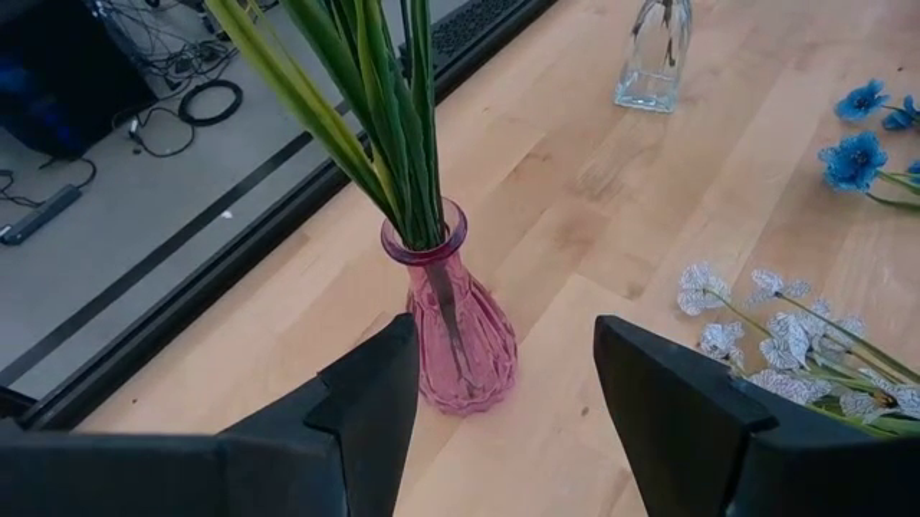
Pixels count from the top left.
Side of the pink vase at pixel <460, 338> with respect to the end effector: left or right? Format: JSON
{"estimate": "left"}
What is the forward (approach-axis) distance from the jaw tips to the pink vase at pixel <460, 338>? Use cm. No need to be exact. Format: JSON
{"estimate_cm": 11}
